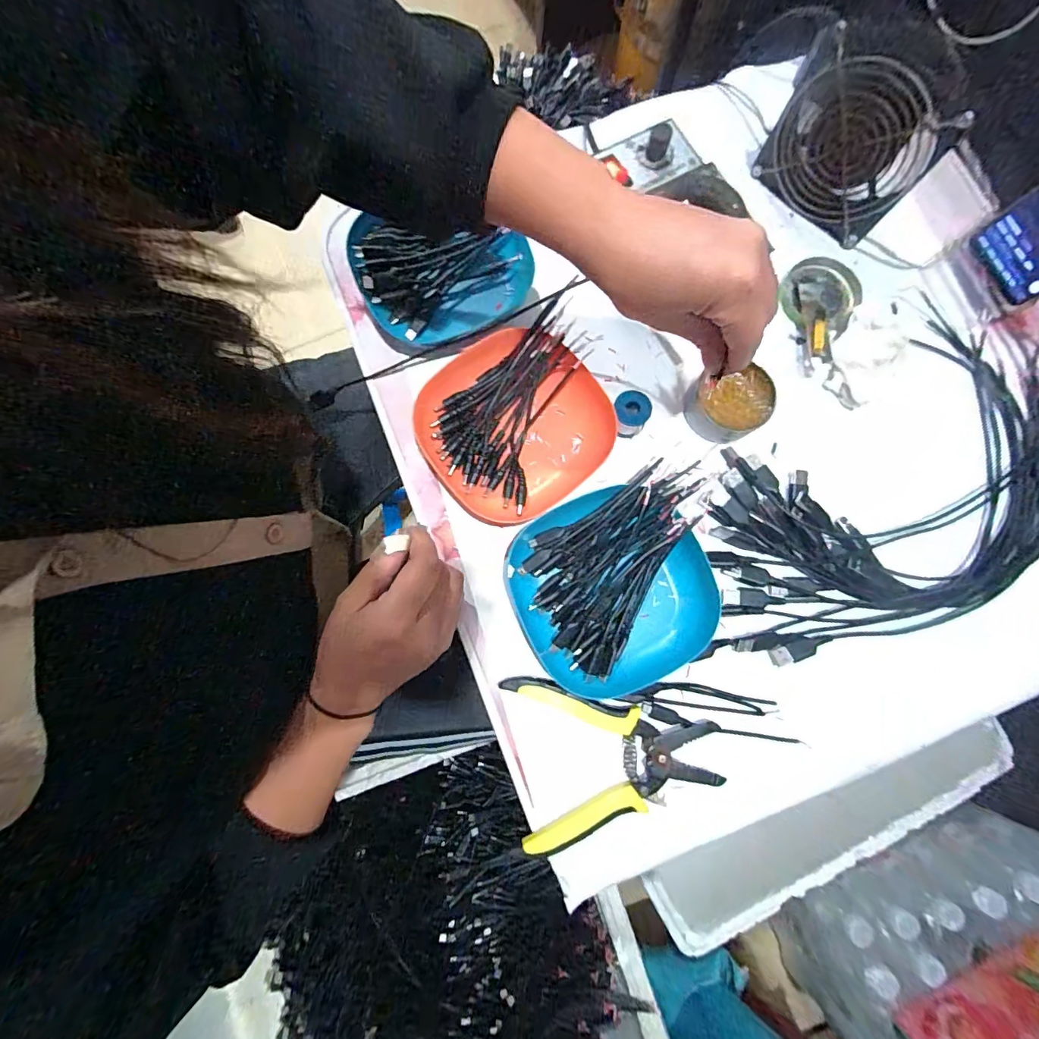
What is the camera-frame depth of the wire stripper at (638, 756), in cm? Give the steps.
Edges: (502, 683), (724, 783)
True size parallel to the image plane ~ 17.6 cm
Apparent size = sqrt((724 - 502)**2 + (783 - 683)**2) = 243 px
Focal length ~ 450 px
Distance = focal length * true size / apparent size = 450 * 17.6 / 243 = 32.6 cm
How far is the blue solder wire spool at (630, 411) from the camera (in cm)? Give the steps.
Edges: (631, 390), (631, 437)
True size parallel to the image plane ~ 3.9 cm
Apparent size = 437 - 390 = 47 px
Distance = focal length * true size / apparent size = 450 * 3.9 / 47 = 37.3 cm
